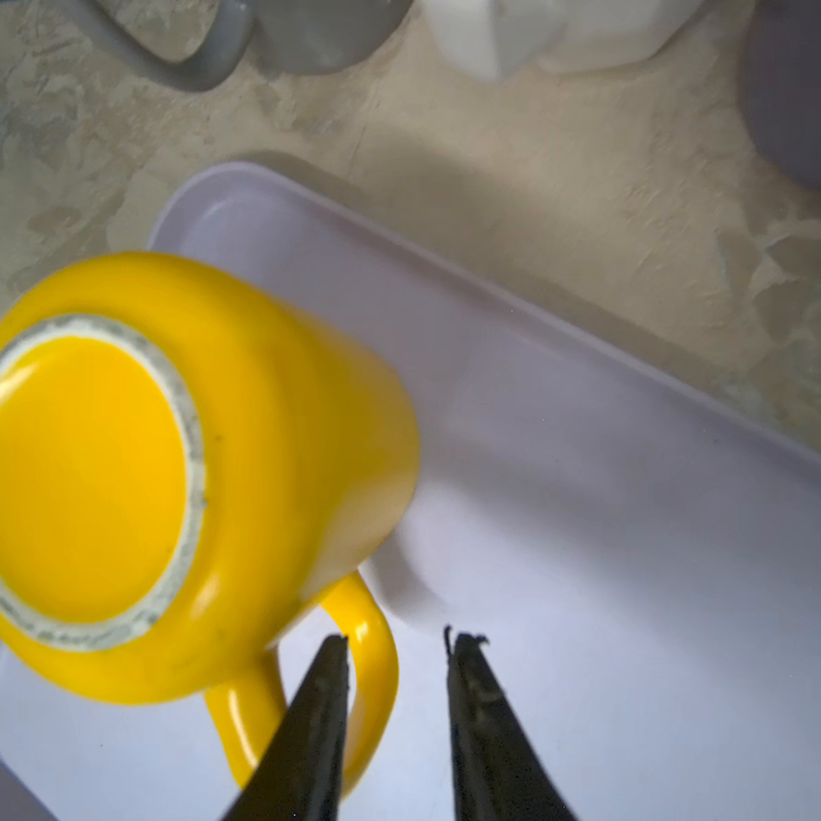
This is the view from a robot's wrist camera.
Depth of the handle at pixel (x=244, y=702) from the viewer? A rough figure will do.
0.09 meters from the camera.

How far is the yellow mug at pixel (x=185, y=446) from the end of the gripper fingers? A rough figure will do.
I'd put it at 0.06 meters.

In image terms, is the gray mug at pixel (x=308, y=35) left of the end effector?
Yep

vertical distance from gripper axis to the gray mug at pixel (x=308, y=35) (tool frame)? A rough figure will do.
Just 0.12 meters up.

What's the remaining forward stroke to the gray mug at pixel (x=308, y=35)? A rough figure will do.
About 0.13 meters, forward only.

